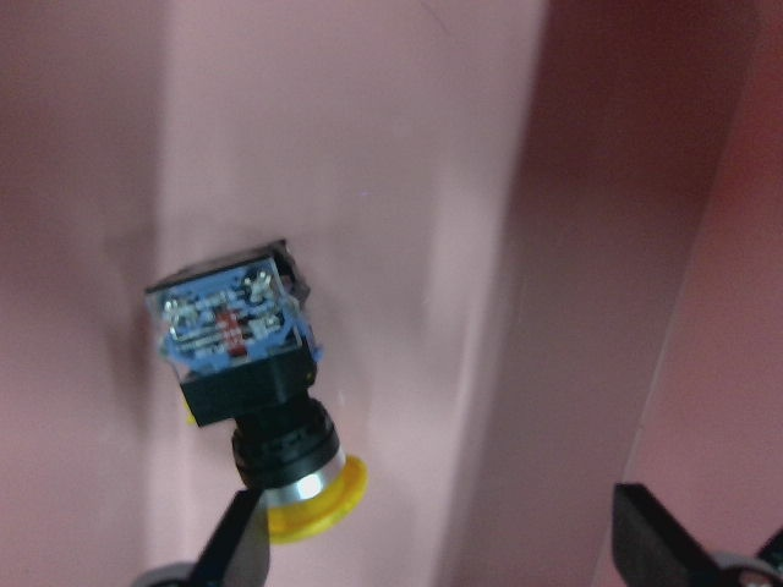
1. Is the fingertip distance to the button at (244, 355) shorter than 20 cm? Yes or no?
yes
